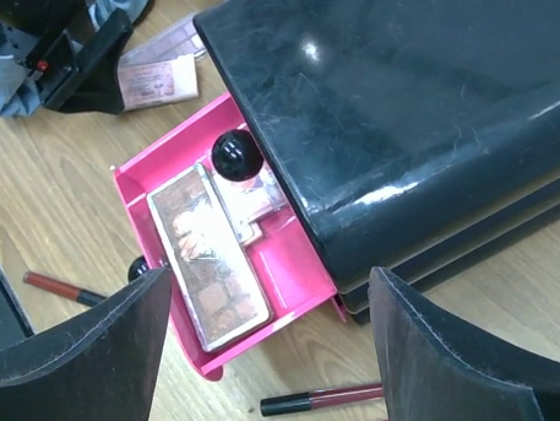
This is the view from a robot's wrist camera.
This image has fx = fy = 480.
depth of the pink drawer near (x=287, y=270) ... 13.0 in
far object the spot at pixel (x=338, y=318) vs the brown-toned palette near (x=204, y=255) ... The spot at pixel (x=338, y=318)
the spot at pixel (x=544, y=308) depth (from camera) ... 13.7 in
